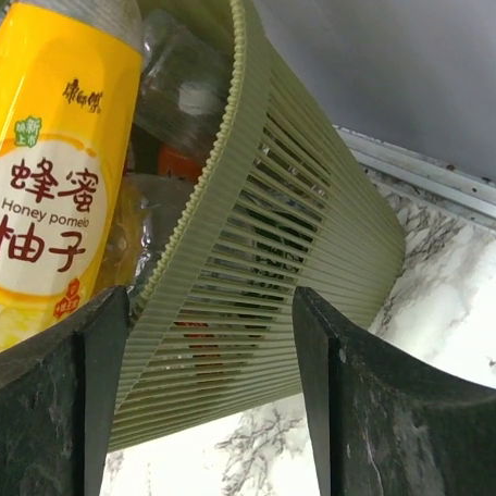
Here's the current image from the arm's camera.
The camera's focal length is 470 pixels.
Which gripper side, left or right, should face away from the yellow bottle seen at [4, 257] for a sideways push, as the camera sees it? right
Pushing it toward the image centre, which direction does the yellow bottle seen at [4, 257] go: right or left? right
